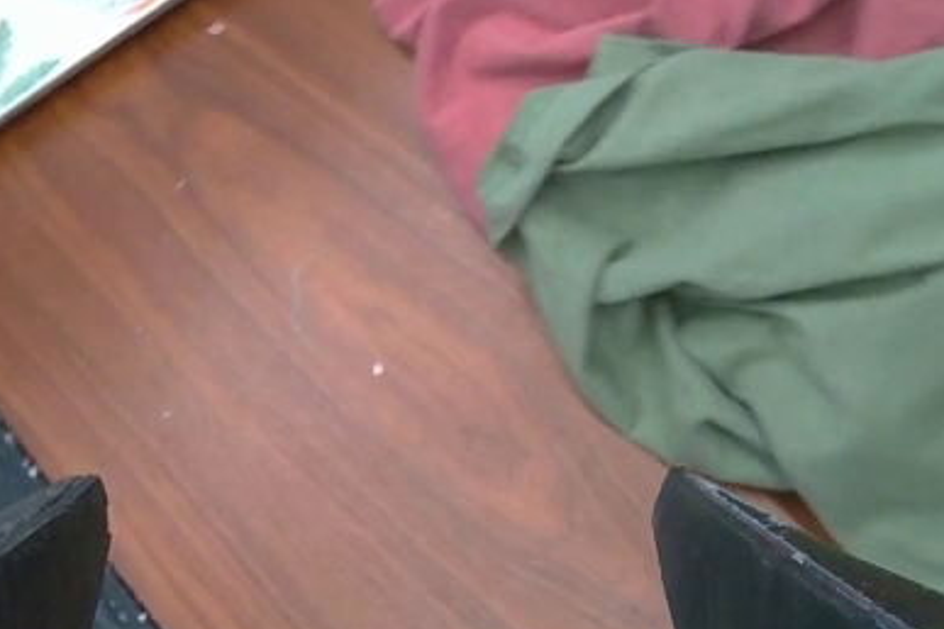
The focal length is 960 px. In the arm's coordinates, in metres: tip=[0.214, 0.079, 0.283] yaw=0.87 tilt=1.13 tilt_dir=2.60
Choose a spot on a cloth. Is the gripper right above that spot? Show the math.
Cloth: pixel (833, 279)
Going straight down, the gripper lands at: (586, 562)
Error right in the picture: about 0.094 m
Error up in the picture: about 0.090 m
Picture right, in the arm's axes = (cos(yaw), sin(yaw)) = (cos(0.87), sin(0.87)) = (0.645, 0.764)
Picture up, in the arm's axes = (-sin(yaw), cos(yaw)) = (-0.764, 0.645)
Move = error right * picture right + error up * picture up = 0.094 * (0.645, 0.764) + 0.090 * (-0.764, 0.645) = (-0.008, 0.130) m
New position = tip + move = (0.214, 0.079) + (-0.008, 0.130) = (0.206, 0.209) m
Length of the move = sqrt((-0.008)^2 + 0.130^2) = 0.130 m
Lined up (within 0.02 m)? 0.130 >= 0.02, so no
